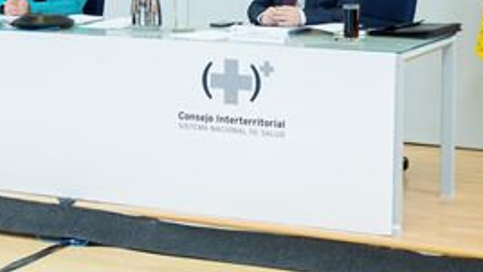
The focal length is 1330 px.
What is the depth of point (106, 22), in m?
5.723
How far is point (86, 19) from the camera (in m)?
5.949
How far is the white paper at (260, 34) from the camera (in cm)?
524.2
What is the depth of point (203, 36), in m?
5.238
